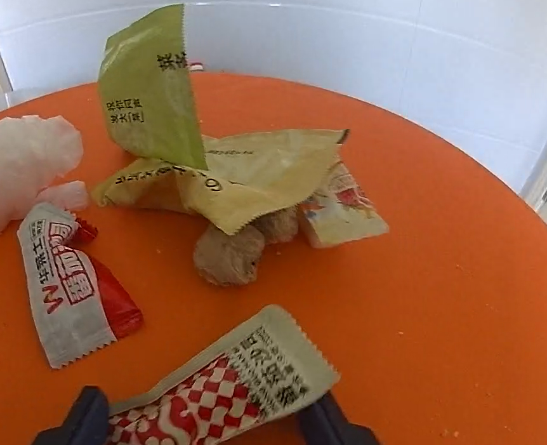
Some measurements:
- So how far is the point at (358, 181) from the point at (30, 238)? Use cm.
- 16.0 centimetres.
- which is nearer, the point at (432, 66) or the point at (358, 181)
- The point at (358, 181).
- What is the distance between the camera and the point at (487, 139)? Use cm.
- 116.2 centimetres.
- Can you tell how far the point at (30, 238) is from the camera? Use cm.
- 13.6 centimetres.
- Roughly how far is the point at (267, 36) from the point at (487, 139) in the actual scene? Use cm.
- 77.2 centimetres.
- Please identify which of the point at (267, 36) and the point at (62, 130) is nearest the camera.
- The point at (62, 130).
